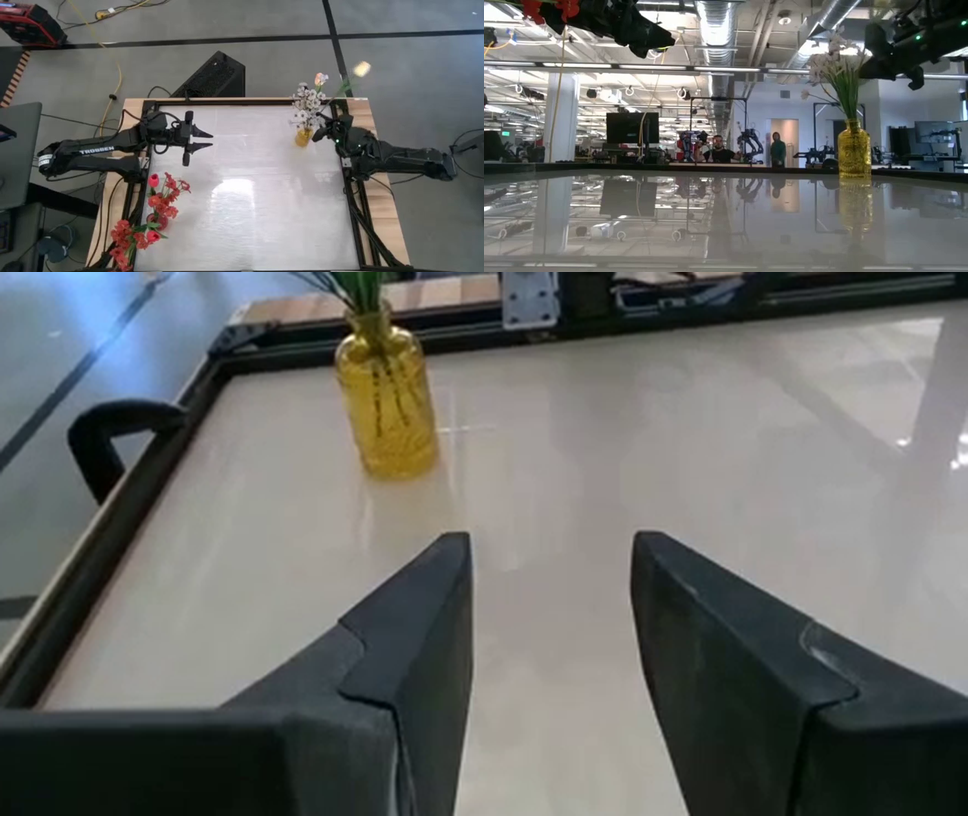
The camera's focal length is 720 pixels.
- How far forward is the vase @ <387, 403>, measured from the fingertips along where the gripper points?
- 39.2 cm
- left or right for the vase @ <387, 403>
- left
